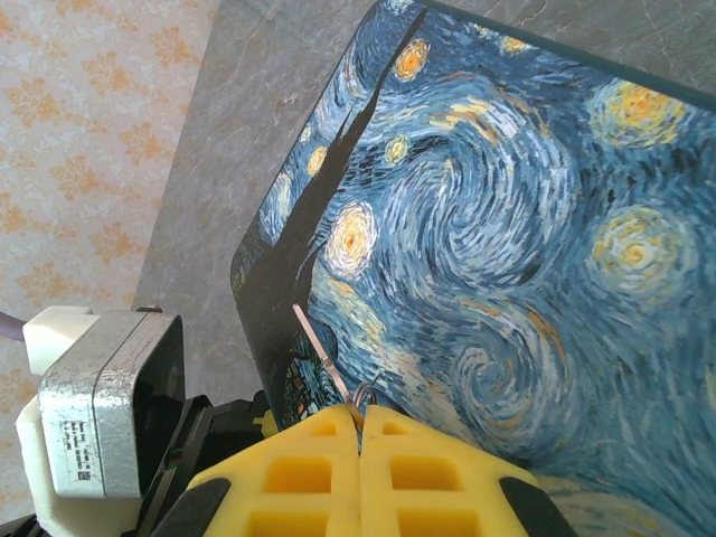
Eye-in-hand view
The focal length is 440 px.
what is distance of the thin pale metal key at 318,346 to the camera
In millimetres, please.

About 133 mm

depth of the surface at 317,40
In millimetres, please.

About 342 mm

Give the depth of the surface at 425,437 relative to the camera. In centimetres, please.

About 7.6 cm

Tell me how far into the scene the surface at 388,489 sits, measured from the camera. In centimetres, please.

About 6.2 cm

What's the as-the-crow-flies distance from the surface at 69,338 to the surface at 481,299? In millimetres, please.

About 118 mm

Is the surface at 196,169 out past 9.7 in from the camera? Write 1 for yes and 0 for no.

1

